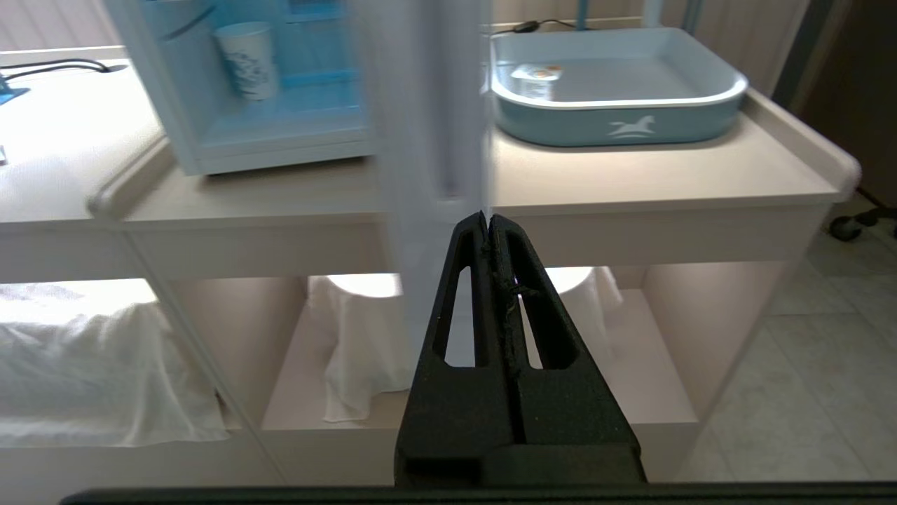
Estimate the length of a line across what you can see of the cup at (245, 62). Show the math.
Actual size ≈ 6.0 cm
Edge pixels: (228, 65), (273, 58)
Size in pixels = √((273 − 228)² + (65 − 58)²) = 46 px
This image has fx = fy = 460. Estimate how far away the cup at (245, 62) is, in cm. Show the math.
Depth = focal length × actual size ÷ size in pixels = 460 × 6.0 ÷ 46 = 60.0 cm
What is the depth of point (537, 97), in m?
0.632
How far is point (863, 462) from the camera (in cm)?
115.2
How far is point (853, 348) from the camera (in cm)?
137.7
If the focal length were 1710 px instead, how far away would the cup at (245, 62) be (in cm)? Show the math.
Depth = focal length × actual size ÷ size in pixels = 1710 × 6.0 ÷ 46 = 223.0 cm
